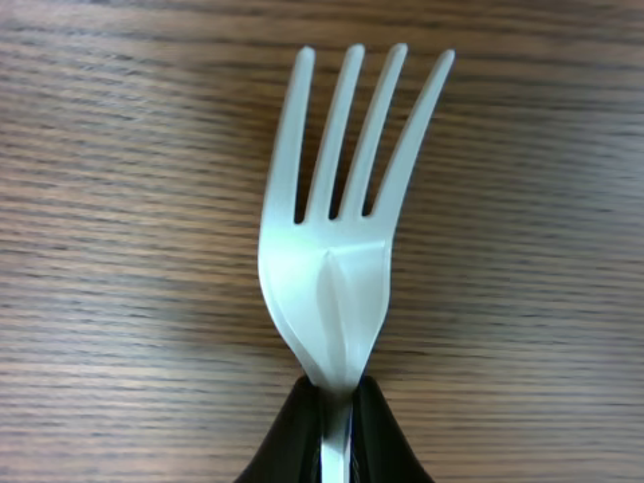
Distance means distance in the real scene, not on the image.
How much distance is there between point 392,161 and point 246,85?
30 millimetres

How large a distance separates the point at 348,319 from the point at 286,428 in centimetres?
2.8

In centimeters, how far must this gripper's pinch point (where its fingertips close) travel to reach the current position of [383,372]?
1.4

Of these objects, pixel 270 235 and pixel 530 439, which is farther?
pixel 530 439

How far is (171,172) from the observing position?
81mm

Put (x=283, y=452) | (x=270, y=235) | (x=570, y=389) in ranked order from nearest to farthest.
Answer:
1. (x=283, y=452)
2. (x=270, y=235)
3. (x=570, y=389)

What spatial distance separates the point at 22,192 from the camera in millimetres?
80

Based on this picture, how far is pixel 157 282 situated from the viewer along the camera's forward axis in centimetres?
8.9

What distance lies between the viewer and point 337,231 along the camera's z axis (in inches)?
3.36

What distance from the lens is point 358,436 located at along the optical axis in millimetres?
67

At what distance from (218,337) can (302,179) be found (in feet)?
0.13

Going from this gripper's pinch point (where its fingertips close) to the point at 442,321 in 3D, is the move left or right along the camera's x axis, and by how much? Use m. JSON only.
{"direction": "right", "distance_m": 0.024}

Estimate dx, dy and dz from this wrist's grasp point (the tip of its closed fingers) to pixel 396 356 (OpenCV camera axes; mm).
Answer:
(14, -7, 5)

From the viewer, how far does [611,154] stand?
8.7cm

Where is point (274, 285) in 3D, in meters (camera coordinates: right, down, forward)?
(-0.009, 0.009, 0.088)

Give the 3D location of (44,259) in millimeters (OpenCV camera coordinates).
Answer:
(-53, 3, 85)

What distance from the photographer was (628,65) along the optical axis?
0.08 meters

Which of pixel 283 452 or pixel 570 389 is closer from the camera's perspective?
pixel 283 452

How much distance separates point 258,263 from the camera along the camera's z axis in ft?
0.29

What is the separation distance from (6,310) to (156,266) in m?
0.03

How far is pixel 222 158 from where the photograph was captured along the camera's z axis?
0.265 feet

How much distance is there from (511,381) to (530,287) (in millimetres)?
26

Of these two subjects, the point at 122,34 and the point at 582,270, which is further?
the point at 582,270

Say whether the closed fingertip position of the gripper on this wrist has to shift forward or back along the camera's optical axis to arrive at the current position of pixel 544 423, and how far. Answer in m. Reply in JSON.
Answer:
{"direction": "forward", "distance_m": 0.018}

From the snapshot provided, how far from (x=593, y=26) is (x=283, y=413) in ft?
0.29

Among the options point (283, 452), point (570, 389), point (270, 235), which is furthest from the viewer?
point (570, 389)

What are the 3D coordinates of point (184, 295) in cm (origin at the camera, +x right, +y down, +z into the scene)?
(-2.8, 1.1, 9.0)
